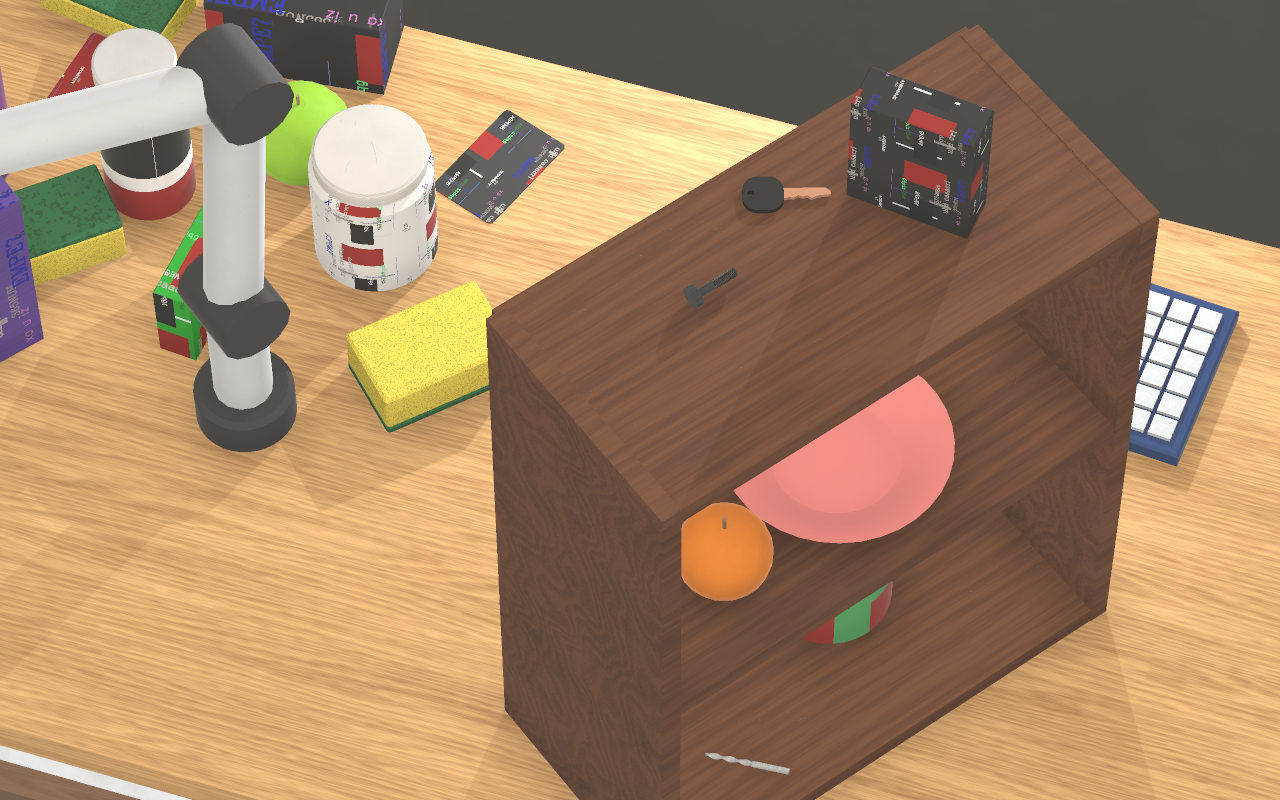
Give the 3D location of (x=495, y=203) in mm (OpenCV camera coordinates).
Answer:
(-101, -138, 3698)

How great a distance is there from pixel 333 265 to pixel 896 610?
47.0 centimetres

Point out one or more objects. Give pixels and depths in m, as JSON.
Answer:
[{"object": "key", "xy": [774, 194], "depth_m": 3.137}]

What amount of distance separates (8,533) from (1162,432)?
2.567 feet

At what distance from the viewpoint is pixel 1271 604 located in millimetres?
3515

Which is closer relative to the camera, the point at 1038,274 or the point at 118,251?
the point at 1038,274

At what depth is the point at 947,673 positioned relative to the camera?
3470mm

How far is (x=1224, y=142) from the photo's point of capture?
161.55 inches

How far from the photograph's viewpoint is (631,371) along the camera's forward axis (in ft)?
10.08

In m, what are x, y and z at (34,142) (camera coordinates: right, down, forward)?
(-0.379, -0.161, 3.301)

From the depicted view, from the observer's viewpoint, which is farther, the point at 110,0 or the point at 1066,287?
the point at 110,0

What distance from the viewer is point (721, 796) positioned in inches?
134.64

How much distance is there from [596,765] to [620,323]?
1.280ft

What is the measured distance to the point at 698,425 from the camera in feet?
10.01

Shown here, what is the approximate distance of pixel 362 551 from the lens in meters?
3.54

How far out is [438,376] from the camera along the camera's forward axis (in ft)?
11.72

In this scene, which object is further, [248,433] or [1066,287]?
[248,433]

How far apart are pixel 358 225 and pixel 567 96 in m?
0.24
